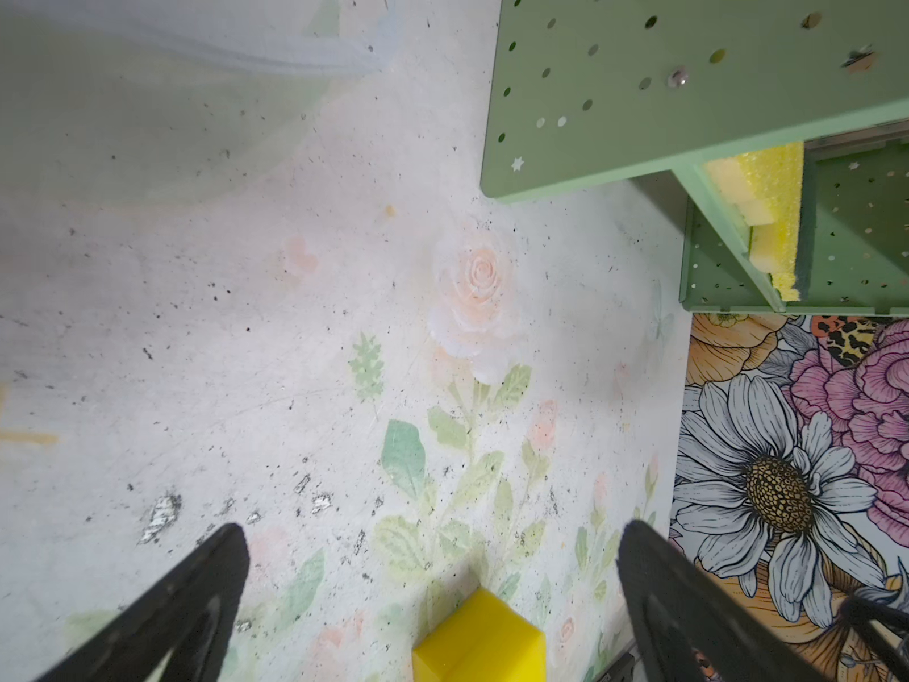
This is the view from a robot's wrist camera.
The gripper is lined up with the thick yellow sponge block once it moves 0.030 m right and 0.198 m down.
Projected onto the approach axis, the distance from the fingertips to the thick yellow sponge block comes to 0.078 m.
